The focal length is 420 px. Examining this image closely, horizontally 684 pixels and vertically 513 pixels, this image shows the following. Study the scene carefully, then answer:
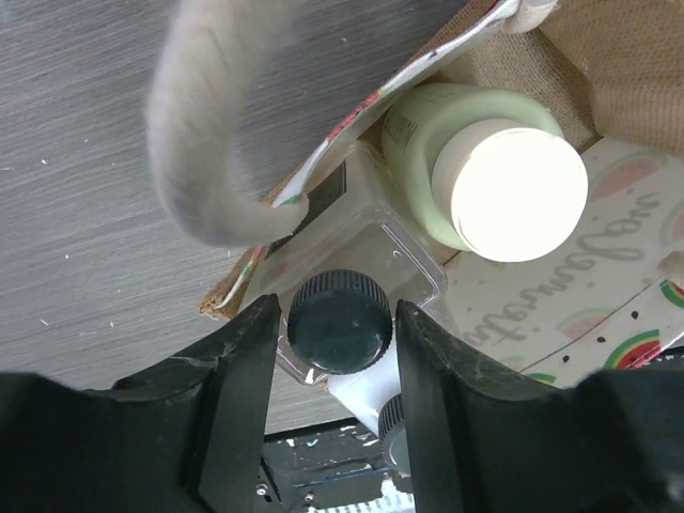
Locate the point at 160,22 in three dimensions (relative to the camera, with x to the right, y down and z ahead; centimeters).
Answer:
(-11.3, -14.7, 25.9)

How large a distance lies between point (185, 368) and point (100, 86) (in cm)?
26.7

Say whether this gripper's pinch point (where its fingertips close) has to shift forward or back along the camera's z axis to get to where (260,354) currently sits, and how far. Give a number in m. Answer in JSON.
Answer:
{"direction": "back", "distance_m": 0.035}

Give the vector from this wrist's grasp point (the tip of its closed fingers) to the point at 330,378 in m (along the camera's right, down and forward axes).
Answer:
(-0.002, 0.032, 0.022)

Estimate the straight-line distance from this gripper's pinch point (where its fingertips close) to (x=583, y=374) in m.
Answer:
0.13

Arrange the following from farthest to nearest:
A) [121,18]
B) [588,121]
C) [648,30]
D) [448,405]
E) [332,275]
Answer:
[588,121], [121,18], [648,30], [332,275], [448,405]

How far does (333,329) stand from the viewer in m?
0.13

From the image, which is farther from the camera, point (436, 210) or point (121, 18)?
point (121, 18)

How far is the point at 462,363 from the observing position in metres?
0.09

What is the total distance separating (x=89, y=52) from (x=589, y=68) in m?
0.29

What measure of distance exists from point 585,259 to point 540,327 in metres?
0.05

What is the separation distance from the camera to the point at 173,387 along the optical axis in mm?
70

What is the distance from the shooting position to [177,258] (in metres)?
0.33

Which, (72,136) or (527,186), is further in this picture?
(72,136)

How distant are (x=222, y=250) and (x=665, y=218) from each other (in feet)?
0.91

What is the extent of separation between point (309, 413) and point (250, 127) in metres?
0.26

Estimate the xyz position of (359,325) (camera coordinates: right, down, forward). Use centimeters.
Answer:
(0.6, 2.1, 13.4)

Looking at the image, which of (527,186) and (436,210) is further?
(436,210)

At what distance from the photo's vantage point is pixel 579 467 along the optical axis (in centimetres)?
4.3

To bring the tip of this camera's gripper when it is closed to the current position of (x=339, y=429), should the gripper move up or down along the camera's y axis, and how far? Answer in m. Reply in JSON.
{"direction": "down", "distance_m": 0.144}

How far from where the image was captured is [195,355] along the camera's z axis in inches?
3.61

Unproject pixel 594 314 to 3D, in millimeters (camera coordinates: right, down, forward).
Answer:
(128, 28, 210)

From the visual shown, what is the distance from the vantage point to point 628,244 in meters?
0.22

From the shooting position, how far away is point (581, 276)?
0.23 meters

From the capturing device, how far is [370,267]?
0.14 metres

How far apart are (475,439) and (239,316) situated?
0.08 m

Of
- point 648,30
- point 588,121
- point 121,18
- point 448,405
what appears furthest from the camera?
point 588,121
